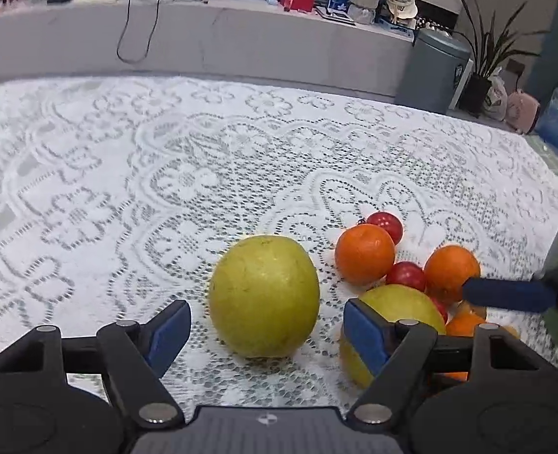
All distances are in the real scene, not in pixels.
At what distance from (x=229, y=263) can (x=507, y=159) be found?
519 millimetres

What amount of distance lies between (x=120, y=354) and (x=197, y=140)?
0.307 metres

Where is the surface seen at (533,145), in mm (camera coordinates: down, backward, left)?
(-158, -591, -510)

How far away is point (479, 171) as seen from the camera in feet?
1.457

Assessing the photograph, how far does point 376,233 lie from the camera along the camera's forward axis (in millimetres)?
253

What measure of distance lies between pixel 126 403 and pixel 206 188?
26.1 centimetres

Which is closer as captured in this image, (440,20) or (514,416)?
(514,416)

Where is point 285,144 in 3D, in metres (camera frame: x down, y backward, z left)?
(-0.088, -0.387, -0.008)

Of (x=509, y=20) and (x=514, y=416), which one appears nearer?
(x=514, y=416)

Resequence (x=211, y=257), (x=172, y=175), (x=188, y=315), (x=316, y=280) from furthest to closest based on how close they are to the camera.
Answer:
1. (x=172, y=175)
2. (x=211, y=257)
3. (x=316, y=280)
4. (x=188, y=315)

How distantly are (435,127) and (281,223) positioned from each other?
350 mm

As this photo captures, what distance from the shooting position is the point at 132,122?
365 mm

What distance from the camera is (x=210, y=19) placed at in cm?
127.1

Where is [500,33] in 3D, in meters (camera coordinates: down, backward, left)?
(-1.080, -1.578, -1.263)

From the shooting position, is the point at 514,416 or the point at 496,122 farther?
the point at 496,122

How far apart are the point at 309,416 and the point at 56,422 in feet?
0.153

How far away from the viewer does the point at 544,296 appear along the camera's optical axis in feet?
0.491

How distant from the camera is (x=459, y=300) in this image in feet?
0.826

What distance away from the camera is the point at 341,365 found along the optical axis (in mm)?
219

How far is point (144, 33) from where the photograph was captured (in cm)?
124.8

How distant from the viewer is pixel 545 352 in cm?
25.0

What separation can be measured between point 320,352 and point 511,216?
0.317 m

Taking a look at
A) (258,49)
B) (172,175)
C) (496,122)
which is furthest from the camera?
(496,122)
